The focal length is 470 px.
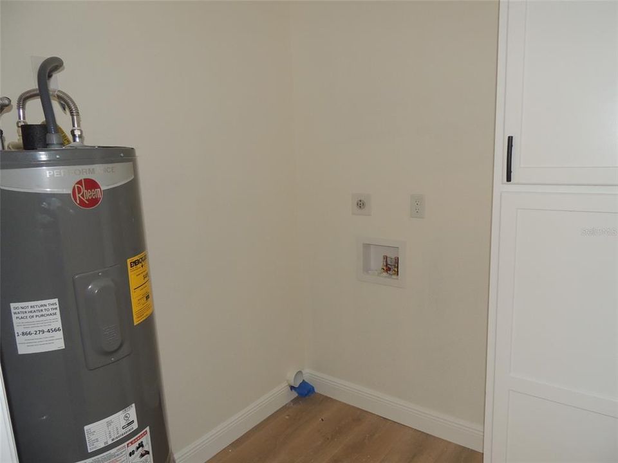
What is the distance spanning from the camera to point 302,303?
2.69 meters

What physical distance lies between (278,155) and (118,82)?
921mm

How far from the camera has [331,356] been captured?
2.64m

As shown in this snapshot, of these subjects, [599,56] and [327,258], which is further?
[327,258]

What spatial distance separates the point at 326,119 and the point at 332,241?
0.63 m

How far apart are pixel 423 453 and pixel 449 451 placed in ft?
0.40

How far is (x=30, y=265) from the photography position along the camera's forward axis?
1.02 metres

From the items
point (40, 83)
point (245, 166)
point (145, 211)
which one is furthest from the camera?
point (245, 166)

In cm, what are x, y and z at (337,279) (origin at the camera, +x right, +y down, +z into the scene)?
(15, 26, 252)

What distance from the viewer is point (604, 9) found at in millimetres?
1308

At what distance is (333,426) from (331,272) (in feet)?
2.59

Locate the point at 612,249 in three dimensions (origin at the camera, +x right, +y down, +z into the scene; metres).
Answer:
(0.90, 0.05, 1.39)

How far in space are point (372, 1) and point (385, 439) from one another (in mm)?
2073

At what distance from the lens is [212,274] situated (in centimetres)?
212

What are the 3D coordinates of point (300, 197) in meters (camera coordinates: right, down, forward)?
(-0.05, -0.19, 2.57)

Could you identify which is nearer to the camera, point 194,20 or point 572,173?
point 572,173

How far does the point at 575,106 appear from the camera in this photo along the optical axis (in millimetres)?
1383

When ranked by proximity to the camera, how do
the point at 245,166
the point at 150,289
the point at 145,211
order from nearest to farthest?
the point at 150,289 → the point at 145,211 → the point at 245,166

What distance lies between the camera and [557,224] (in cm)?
146

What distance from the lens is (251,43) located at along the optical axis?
2.21 meters

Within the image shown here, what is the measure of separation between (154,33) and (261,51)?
61 cm

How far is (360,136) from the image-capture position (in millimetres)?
2287

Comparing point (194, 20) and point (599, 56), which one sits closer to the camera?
point (599, 56)
